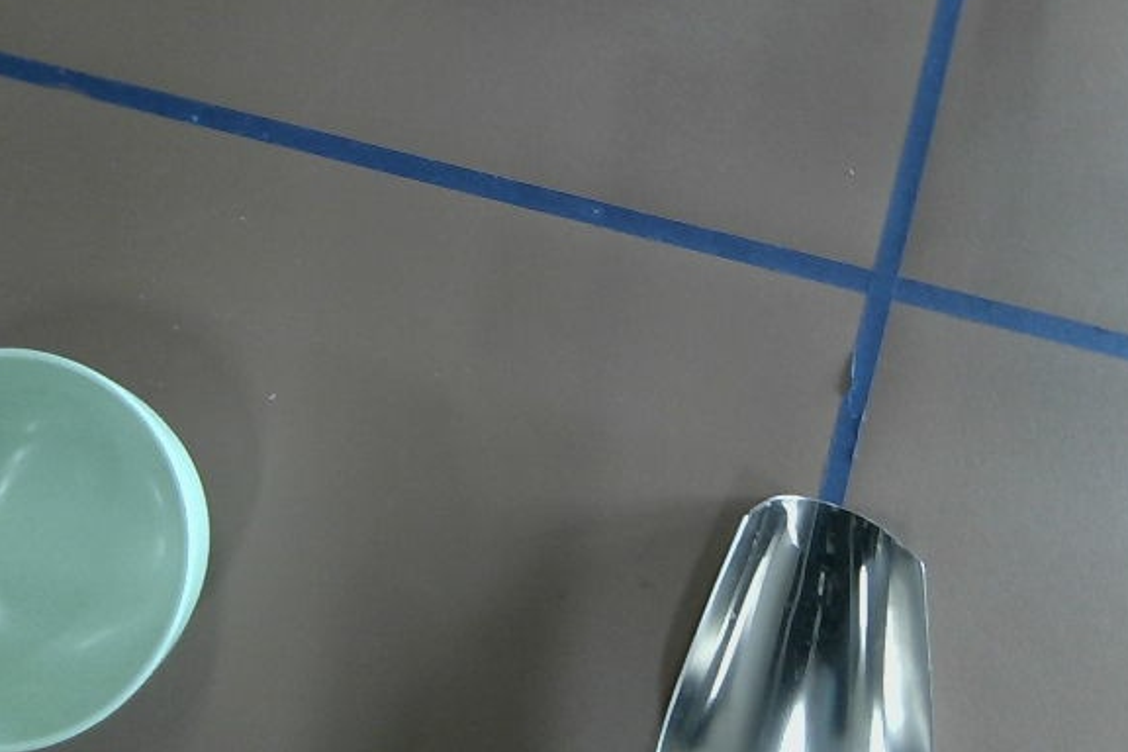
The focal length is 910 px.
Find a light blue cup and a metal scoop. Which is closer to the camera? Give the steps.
Light blue cup: at (85, 494), depth ≈ 35.7 cm
Metal scoop: at (794, 743), depth ≈ 32.1 cm
Depths: 32.1 < 35.7
Closer: metal scoop
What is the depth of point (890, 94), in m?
0.367
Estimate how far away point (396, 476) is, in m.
0.359
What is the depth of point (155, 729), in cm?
35.3
